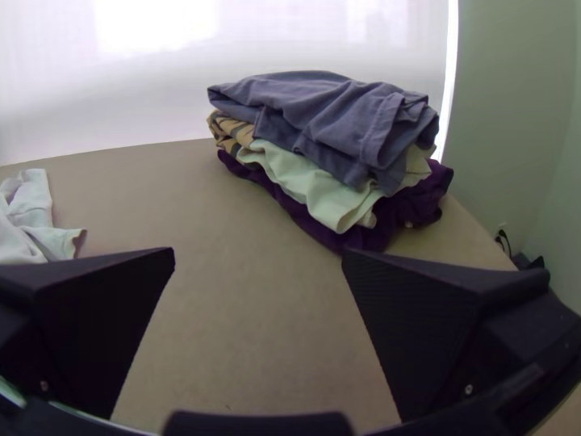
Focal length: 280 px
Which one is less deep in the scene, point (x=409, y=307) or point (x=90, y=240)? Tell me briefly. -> Checking point (x=409, y=307) against point (x=90, y=240), the one with less depth is point (x=409, y=307).
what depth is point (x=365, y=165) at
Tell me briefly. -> Point (x=365, y=165) is at a depth of 0.242 m.
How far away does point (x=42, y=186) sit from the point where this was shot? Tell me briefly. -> Measured from the camera, point (x=42, y=186) is 0.323 m away.
